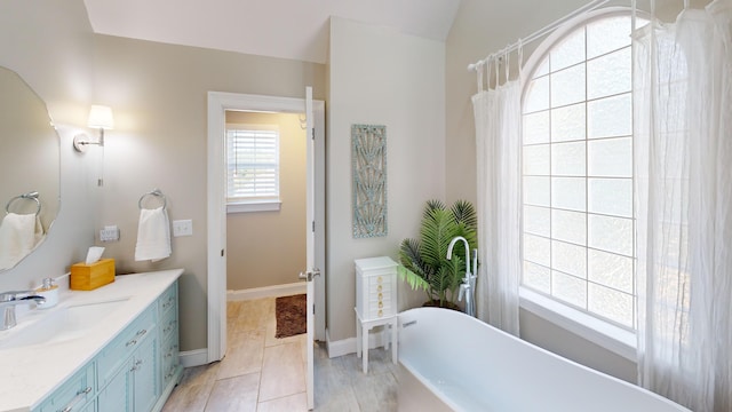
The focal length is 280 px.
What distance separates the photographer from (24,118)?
4.91 ft

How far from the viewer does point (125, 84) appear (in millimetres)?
2080

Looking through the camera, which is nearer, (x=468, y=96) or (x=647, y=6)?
(x=647, y=6)

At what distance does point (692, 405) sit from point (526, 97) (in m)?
1.76

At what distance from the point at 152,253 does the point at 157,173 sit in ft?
2.02

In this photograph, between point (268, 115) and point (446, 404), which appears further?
point (268, 115)

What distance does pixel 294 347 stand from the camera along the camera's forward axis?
2.55 m

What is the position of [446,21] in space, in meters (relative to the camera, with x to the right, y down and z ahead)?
(0.72, -1.66, 2.50)

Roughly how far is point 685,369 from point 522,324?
0.84 metres

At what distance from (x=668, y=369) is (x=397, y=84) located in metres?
2.42

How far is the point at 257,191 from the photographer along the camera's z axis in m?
3.57

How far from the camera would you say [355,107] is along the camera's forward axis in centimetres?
239

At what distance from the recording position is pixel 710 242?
100 centimetres

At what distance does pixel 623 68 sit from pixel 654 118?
0.50m

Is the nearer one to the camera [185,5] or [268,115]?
[185,5]

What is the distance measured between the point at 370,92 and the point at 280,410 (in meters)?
2.47

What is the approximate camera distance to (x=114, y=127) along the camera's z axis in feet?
6.79

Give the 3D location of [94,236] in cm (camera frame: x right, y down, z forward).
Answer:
(-199, 22, 204)

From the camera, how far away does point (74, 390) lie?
42.6 inches

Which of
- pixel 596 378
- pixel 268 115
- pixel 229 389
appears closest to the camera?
pixel 596 378

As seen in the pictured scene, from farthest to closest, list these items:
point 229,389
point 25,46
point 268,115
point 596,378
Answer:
point 268,115
point 229,389
point 25,46
point 596,378

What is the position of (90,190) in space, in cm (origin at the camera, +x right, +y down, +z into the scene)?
(-197, -11, 200)

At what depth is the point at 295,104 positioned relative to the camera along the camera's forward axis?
2.47 metres
